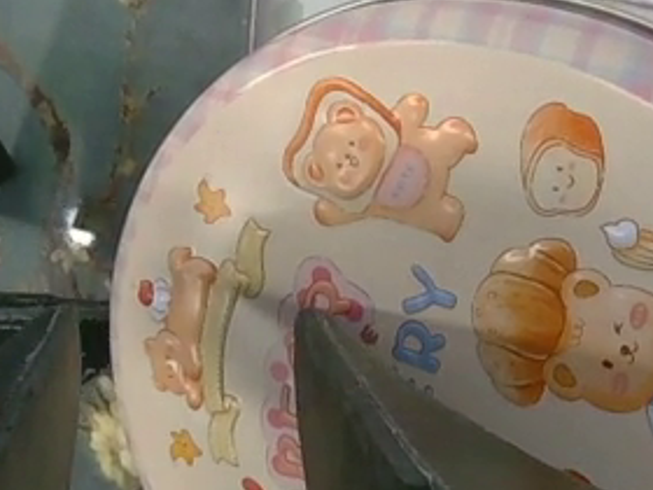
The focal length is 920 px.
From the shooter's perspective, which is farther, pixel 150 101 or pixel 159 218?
pixel 150 101

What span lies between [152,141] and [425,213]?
12.2cm

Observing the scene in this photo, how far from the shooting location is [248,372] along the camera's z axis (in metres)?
0.161

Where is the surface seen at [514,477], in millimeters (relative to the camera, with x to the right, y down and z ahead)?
(16, 20, 84)

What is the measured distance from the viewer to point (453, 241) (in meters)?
0.137

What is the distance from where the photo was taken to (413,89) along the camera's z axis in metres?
0.136

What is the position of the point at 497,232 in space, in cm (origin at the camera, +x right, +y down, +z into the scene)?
(2.4, -0.2, 13.4)

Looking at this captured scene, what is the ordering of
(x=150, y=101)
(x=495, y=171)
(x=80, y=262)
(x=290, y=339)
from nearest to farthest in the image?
(x=495, y=171) → (x=290, y=339) → (x=150, y=101) → (x=80, y=262)

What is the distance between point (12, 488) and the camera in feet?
0.306

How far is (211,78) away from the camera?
230mm

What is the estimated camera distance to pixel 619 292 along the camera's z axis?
0.423 feet

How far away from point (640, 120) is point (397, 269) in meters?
0.040

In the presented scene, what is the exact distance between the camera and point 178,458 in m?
0.175

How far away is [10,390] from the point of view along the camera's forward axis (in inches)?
4.00

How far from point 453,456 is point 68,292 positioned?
0.199 m

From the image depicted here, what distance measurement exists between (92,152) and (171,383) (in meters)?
0.103

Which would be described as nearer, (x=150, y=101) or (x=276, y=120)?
(x=276, y=120)

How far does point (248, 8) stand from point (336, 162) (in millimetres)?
89

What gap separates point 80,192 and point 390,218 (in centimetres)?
14.1

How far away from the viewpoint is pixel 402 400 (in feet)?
0.343

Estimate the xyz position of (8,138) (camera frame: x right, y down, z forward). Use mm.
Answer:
(-96, -32, 265)

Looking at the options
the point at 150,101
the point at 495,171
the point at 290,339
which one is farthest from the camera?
the point at 150,101

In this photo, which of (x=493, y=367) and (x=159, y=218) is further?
(x=159, y=218)
